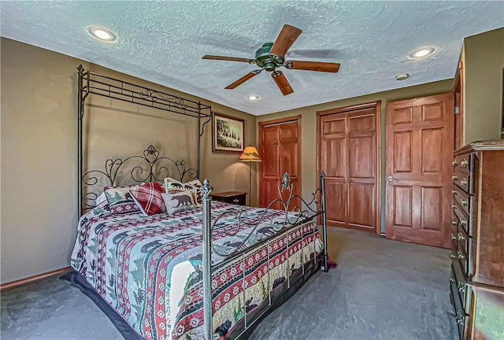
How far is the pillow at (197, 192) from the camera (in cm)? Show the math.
Edge pixels: (188, 181), (200, 205)
Real size ≈ 36.9 cm
Size in the image = √((200 − 188)² + (205 − 181)²) = 27 px
Focal length ≈ 220 px
Depth = focal length × real size / size in the image = 220 × 36.9 / 27 = 300.7 cm
